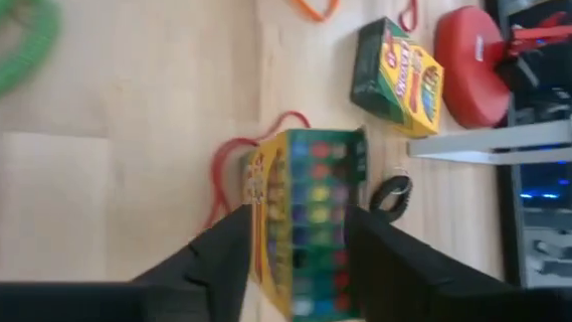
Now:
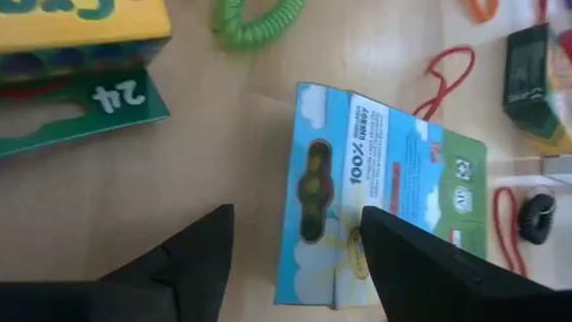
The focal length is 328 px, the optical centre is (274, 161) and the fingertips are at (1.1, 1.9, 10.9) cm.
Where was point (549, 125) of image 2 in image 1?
[394, 111]
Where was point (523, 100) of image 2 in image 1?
[362, 91]
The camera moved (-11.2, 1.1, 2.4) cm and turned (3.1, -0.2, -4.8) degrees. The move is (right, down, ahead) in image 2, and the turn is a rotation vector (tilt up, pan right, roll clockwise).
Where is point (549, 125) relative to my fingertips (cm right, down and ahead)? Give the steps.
Match in image 1: (394, 111)
Lens distortion: small
With the camera's turn undone = (394, 111) rotated by (-3.1, 0.2, 4.8) degrees = (398, 139)
Shift in x = 398 − 549 = -151 px
Pixels from centre = 398 − 274 = 124 px
Depth = (focal length × move right − pixels from centre × move ahead) ÷ shift = (328 × (-11.2) − 124 × 2.4) ÷ (-151) = (-3673.6 − 297.6) ÷ (-151) = -3971.2 ÷ (-151) = 26.3 cm
Right of the camera ≈ 22.4 cm
Down from the camera ≈ -3.0 cm
Offset = (right, down, depth) − fingertips = (22.4, -3.0, 26.3) − (1.1, 1.9, 10.9) = (21.3, -4.9, 15.4) cm
If I closed now, would that point be between the fingertips? no
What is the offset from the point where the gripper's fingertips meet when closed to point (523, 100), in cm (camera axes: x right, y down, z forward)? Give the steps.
Match in image 1: (362, 91)
Lens distortion: small
With the camera's turn undone = (362, 91) rotated by (-3.1, 0.2, 4.8) degrees = (367, 117)
Shift in x = 367 − 523 = -156 px
Pixels from centre = 367 − 274 = 93 px
Depth = (focal length × move right − pixels from centre × move ahead) ÷ shift = (328 × (-11.2) − 93 × 2.4) ÷ (-156) = (-3673.6 − 223.2) ÷ (-156) = -3896.8 ÷ (-156) = 25.0 cm
Right of the camera ≈ 19.3 cm
Down from the camera ≈ -4.7 cm
Offset = (right, down, depth) − fingertips = (19.3, -4.7, 25.0) − (1.1, 1.9, 10.9) = (18.2, -6.6, 14.1) cm
If I closed now, would that point be between the fingertips? no
